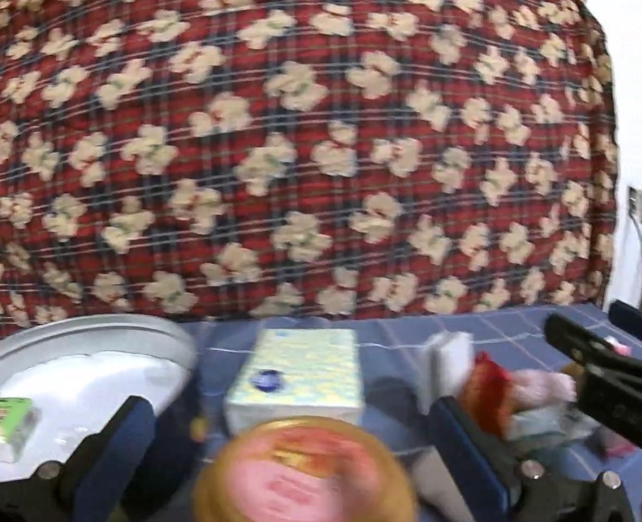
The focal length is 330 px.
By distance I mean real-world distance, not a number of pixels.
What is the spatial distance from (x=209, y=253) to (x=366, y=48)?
36.8 centimetres

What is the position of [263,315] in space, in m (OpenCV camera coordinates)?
(-0.085, 0.081, 0.478)

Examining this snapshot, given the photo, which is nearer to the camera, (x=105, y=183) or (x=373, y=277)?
(x=105, y=183)

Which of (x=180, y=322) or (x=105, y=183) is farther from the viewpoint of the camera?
(x=180, y=322)

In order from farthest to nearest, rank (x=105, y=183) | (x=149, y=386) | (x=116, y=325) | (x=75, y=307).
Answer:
(x=75, y=307) → (x=105, y=183) → (x=116, y=325) → (x=149, y=386)

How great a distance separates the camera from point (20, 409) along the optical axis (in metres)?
0.176

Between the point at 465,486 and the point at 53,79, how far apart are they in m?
0.625

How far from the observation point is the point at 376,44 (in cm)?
40.0

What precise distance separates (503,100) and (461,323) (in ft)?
1.304

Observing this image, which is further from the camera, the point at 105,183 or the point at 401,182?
the point at 401,182

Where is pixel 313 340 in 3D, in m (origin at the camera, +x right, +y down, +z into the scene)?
(-0.007, 0.072, 0.295)

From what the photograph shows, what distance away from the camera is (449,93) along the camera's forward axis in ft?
1.475

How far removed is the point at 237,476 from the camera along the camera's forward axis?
5.36 inches

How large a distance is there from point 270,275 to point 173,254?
13.8cm

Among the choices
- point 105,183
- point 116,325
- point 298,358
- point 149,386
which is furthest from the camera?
point 105,183

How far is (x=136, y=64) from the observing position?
35.7cm

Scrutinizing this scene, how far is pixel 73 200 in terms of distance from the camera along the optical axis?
0.373 m

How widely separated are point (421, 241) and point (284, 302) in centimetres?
23.1

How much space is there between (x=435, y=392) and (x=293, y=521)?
0.498 ft

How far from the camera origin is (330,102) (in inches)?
16.23

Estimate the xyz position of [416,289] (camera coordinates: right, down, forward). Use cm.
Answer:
(15.4, 4.3, 51.9)

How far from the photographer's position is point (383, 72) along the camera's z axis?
41.3cm

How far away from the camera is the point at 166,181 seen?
0.394 meters
